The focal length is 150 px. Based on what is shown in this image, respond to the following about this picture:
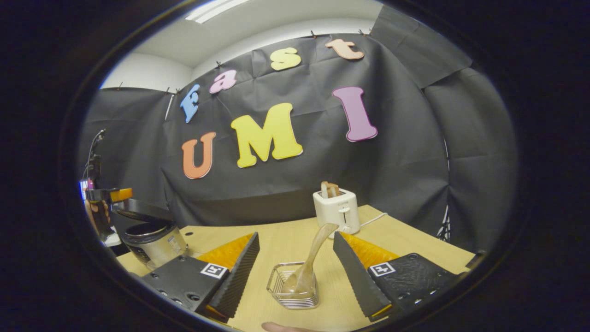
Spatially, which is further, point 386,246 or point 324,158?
point 324,158

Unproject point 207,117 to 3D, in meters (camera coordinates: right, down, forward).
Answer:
(-0.566, -0.470, 0.812)

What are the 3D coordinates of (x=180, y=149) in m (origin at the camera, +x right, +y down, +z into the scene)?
(-0.825, -0.251, 0.866)

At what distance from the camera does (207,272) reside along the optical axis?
60 mm

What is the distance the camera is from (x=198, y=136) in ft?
2.726

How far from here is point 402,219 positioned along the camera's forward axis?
0.584 metres

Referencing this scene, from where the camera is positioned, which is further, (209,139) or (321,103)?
(209,139)

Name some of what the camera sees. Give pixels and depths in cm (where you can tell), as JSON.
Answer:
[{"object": "counter", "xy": [277, 239], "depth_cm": 55.5}, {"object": "wire chopstick holder", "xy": [295, 290]}, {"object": "rice cooker", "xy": [155, 239]}, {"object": "white toaster", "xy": [337, 213], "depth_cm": 43.0}, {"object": "wooden spoon", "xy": [311, 257]}]

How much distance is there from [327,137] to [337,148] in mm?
68

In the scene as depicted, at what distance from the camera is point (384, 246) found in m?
0.333

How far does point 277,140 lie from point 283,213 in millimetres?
404

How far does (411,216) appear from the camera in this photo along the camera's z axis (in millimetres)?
561

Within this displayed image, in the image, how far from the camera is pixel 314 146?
0.662 meters

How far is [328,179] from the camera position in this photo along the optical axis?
2.211 ft

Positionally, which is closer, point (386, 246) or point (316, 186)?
point (386, 246)

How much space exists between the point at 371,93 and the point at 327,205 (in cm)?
63.8

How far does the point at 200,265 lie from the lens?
66 millimetres

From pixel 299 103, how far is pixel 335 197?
0.539 meters
